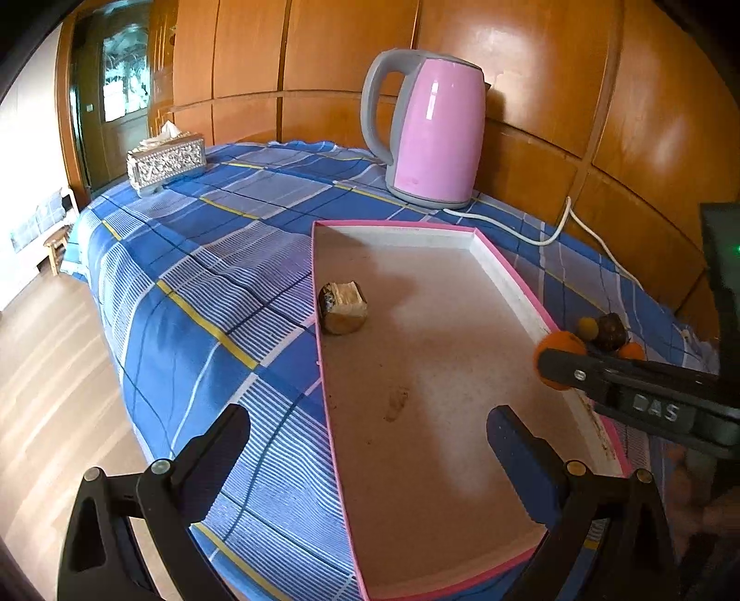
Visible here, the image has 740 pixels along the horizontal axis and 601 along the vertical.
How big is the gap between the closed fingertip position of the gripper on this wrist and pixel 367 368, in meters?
0.059

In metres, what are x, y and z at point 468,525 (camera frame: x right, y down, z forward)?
(0.056, 0.112, 0.120)

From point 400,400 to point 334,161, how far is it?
53.6 cm

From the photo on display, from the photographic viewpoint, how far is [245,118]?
2.199ft

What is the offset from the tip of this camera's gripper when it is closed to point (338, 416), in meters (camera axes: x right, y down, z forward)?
(-0.017, 0.021, 0.032)

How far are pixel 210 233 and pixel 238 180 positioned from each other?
211 millimetres

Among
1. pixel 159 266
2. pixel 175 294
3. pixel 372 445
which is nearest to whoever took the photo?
pixel 372 445

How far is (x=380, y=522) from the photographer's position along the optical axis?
121mm

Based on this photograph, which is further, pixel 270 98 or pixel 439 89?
pixel 270 98

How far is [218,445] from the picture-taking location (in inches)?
3.06

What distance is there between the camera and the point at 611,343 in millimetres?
227

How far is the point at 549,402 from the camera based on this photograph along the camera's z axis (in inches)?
7.06

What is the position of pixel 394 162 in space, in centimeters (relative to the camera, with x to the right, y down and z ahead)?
(4.0, -23.9, 37.8)

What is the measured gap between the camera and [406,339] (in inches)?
8.28

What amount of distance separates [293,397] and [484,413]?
125 millimetres

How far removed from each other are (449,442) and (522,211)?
0.483 m

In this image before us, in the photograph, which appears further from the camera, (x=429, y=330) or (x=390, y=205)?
(x=390, y=205)

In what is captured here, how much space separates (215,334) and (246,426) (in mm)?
121

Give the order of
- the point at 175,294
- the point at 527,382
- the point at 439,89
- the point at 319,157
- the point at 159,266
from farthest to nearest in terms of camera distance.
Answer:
the point at 319,157 > the point at 439,89 > the point at 159,266 > the point at 175,294 > the point at 527,382

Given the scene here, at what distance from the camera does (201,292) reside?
223 mm

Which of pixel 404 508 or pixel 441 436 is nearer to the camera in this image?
pixel 404 508

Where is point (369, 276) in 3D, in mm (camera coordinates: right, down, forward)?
(1, -41, 257)

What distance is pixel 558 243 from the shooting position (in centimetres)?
40.3

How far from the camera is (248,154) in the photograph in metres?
0.573

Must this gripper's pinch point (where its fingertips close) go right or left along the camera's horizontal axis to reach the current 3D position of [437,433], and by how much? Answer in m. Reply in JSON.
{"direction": "right", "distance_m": 0.042}

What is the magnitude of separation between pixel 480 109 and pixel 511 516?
0.464 metres

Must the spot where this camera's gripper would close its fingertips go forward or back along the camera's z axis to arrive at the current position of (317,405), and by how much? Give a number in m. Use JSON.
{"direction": "forward", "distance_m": 0.035}
